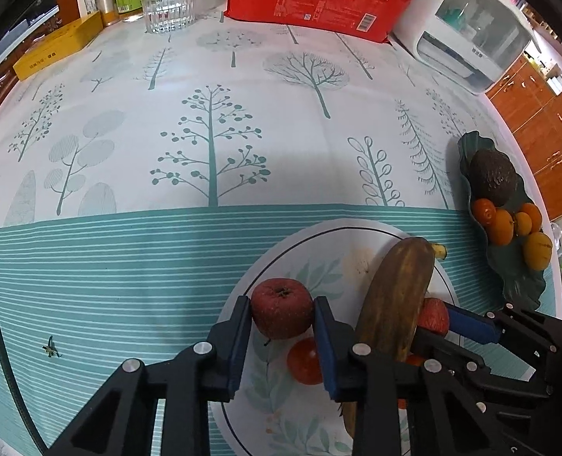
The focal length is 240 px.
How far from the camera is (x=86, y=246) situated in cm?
12.1

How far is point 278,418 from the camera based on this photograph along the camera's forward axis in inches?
4.26

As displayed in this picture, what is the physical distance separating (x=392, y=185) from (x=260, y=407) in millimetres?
189

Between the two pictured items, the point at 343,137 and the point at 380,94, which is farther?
the point at 380,94

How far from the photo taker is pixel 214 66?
20.1 centimetres

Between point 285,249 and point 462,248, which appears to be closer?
point 285,249

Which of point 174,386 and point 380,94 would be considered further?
point 380,94

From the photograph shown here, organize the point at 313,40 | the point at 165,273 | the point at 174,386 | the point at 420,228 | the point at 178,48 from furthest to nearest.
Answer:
the point at 313,40
the point at 178,48
the point at 420,228
the point at 165,273
the point at 174,386

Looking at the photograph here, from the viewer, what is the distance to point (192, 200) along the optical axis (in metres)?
0.15

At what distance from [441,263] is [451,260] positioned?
0.01m

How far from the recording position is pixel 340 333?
0.279ft

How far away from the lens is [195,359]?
0.07 meters

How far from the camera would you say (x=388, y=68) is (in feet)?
0.90

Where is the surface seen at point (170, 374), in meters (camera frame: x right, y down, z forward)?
(-0.035, 0.046, 0.059)

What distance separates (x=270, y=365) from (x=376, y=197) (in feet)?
0.46

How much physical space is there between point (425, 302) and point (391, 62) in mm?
363

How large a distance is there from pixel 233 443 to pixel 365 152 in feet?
0.78

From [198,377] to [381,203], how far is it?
6.58 inches

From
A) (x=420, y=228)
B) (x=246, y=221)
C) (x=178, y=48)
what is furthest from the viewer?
(x=178, y=48)

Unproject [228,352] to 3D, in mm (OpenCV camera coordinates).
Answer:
(-18, 44, 75)

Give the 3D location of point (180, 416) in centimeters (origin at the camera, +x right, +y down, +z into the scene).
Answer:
(-2.6, 4.9, 4.4)

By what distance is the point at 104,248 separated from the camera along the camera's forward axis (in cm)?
12.4

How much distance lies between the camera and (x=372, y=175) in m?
0.18
